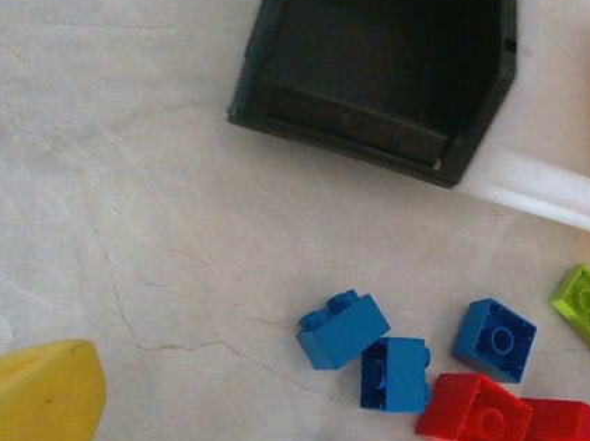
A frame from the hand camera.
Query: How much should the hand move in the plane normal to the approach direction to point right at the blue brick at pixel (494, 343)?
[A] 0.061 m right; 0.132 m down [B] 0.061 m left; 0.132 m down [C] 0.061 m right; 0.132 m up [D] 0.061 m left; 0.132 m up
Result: [A] 0.061 m right; 0.132 m down
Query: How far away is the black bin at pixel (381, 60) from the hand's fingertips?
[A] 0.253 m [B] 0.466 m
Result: [A] 0.253 m
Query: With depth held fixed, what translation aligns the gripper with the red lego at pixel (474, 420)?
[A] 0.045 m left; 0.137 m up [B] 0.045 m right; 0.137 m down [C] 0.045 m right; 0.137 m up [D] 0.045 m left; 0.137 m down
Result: [B] 0.045 m right; 0.137 m down
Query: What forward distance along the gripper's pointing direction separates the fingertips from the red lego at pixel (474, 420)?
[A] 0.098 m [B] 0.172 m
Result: [A] 0.098 m
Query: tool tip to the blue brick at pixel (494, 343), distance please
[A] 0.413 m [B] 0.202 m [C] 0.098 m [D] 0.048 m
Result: [B] 0.202 m
